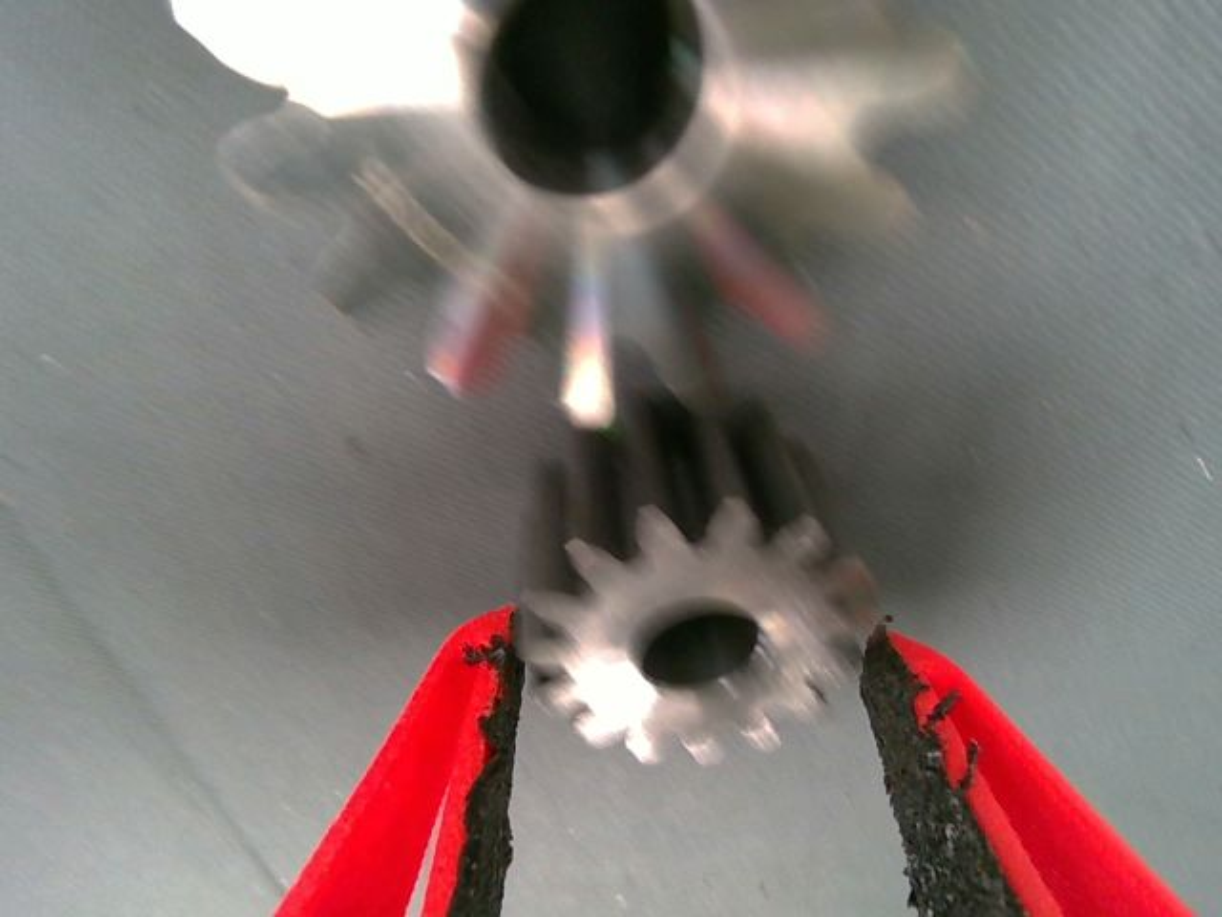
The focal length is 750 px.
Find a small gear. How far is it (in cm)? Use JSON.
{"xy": [711, 631], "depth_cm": 8.9}
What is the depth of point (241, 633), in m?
0.116
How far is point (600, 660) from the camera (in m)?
0.083
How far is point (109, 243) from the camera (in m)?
0.081
